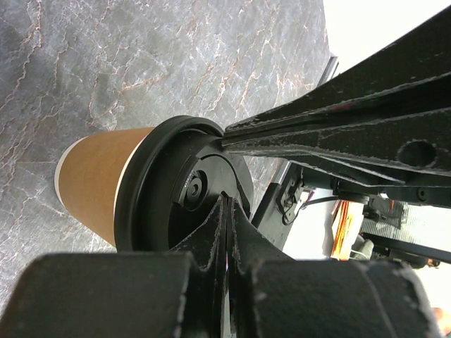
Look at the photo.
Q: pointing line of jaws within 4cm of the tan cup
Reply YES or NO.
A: NO
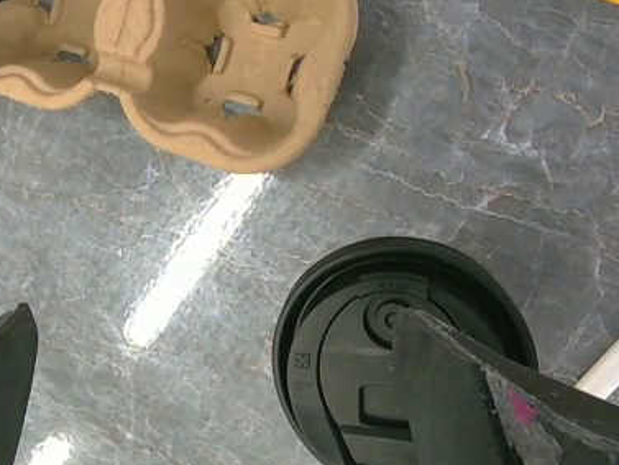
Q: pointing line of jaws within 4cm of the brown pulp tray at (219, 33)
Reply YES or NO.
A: NO
